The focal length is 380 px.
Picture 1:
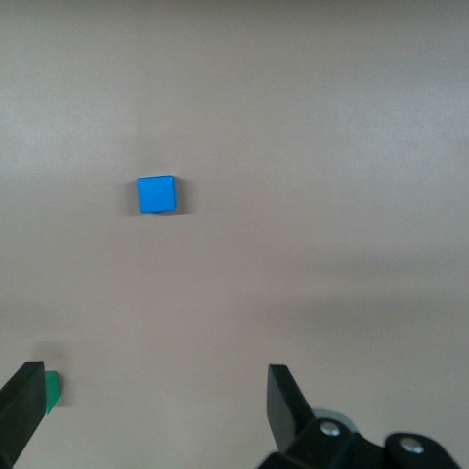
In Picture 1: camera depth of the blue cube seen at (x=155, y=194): 52.5 cm
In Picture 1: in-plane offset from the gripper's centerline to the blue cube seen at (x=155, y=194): Left by 2.6 cm, up by 7.5 cm
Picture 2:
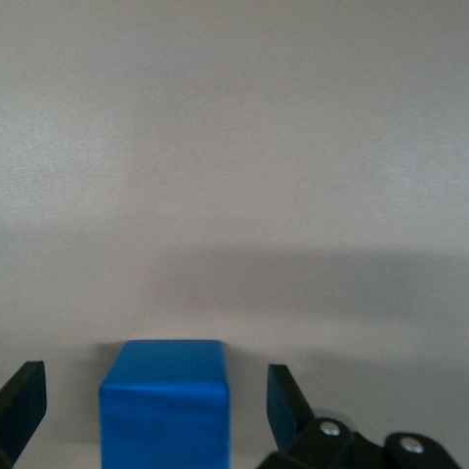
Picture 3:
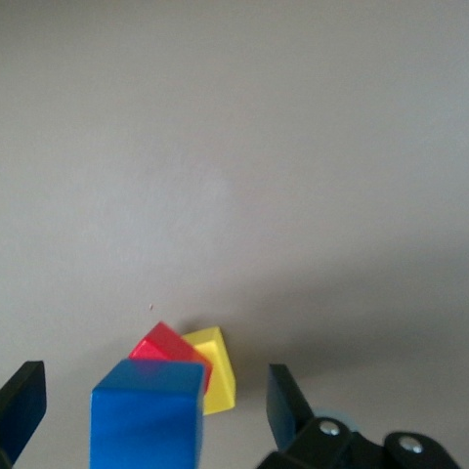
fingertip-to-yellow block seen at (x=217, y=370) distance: 11.3 cm
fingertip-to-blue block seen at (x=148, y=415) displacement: Left by 0.4 cm, down by 1.1 cm, back by 1.3 cm
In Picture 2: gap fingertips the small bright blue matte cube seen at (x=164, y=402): 2.4 cm
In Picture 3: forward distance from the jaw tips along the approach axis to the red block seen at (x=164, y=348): 6.5 cm
